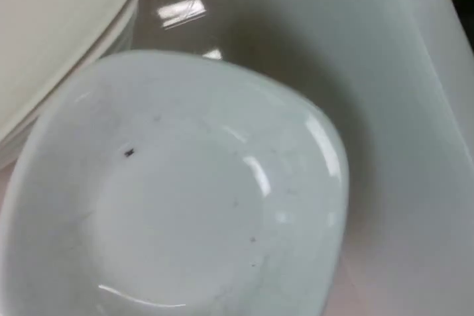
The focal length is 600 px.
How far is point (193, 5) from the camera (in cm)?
32.5
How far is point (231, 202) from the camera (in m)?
0.26
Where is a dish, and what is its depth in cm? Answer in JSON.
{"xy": [172, 221], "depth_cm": 25.1}
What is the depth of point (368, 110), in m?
0.26
